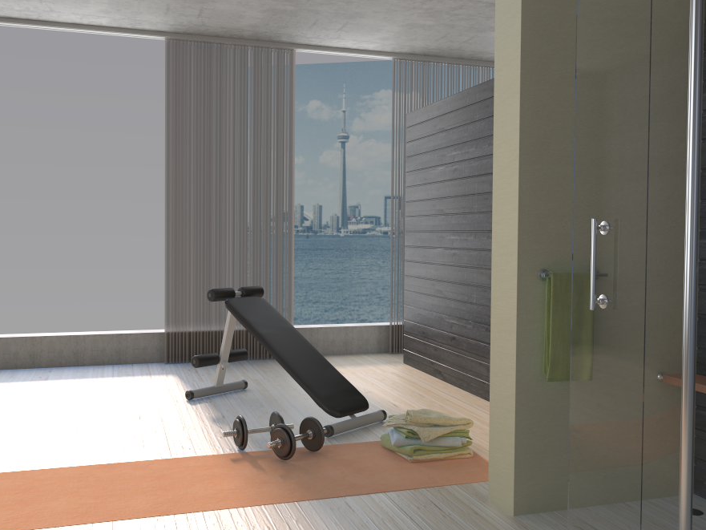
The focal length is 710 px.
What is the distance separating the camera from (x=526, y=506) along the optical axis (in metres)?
2.85

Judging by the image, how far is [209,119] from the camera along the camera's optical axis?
237 inches

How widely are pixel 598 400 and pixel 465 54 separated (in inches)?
187

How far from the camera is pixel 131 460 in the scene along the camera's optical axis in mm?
3441

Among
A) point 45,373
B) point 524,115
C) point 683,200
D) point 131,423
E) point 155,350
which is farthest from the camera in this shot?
point 155,350

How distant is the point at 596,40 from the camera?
93.3 inches

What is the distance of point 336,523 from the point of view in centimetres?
274

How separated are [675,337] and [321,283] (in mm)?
34435

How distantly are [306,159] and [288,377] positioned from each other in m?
31.5

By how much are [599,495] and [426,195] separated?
3.57m

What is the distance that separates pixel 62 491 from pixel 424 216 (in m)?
3.54

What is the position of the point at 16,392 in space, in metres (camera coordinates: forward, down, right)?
(4.86, 0.88, -2.32)

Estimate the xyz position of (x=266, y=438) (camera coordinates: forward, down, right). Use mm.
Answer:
(3840, 938, -468)

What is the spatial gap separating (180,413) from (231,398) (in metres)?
0.47

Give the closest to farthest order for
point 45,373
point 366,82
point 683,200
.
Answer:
1. point 683,200
2. point 45,373
3. point 366,82

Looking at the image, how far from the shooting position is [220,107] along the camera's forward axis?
6025mm

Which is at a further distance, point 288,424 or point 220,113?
point 220,113

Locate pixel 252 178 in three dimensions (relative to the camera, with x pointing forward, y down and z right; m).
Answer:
(6.14, -0.75, -0.88)

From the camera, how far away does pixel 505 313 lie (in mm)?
2880

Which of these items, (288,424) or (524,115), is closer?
(524,115)

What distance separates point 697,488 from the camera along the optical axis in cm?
204

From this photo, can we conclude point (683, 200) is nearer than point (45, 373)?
Yes

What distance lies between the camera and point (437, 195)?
18.0ft
